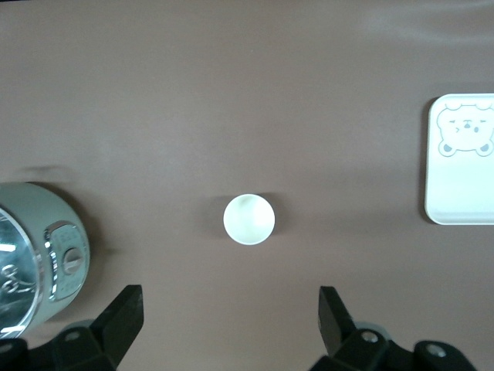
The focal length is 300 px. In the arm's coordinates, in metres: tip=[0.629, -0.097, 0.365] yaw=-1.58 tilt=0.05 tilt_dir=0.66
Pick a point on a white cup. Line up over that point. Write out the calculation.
White cup: pixel (249, 214)
Where the gripper would land: (250, 218)
Offset right in the image ≈ -0.001 m
Offset up in the image ≈ 0.006 m
Image right, in the arm's axes = (cos(yaw), sin(yaw)) = (cos(-1.58), sin(-1.58)) = (-0.009, -1.000)
Image up, in the arm's axes = (-sin(yaw), cos(yaw)) = (1.000, -0.009)
Move = offset right × image right + offset up × image up = -0.001 × (-0.009, -1.000) + 0.006 × (1.000, -0.009) = (0.006, 0.001) m
Goal = tip + move = (0.629, -0.097) + (0.006, 0.001) = (0.635, -0.096) m
Length of the move = √(0.006² + 0.001²) = 0.006 m
Lined up to begin with (within 0.02 m)? 0.006 < 0.02, so yes
